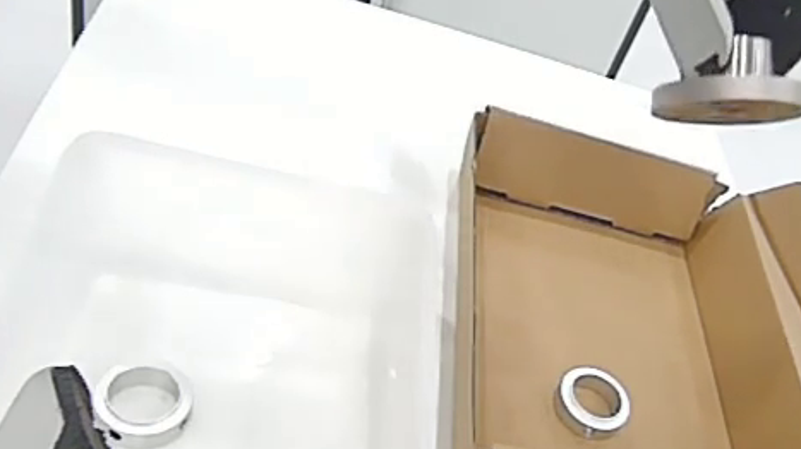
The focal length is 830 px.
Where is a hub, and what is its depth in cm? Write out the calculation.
Position in the image: (733, 95)
Edges: (673, 82), (800, 82)
Size in the image = 800 − 673 = 127 px
Real size ≈ 4.4 cm
Depth = focal length × real size ÷ size in the image = 830 × 4.4 ÷ 127 = 28.8 cm
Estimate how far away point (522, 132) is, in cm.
64.3
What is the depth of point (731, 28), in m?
0.304
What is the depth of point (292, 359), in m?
0.500
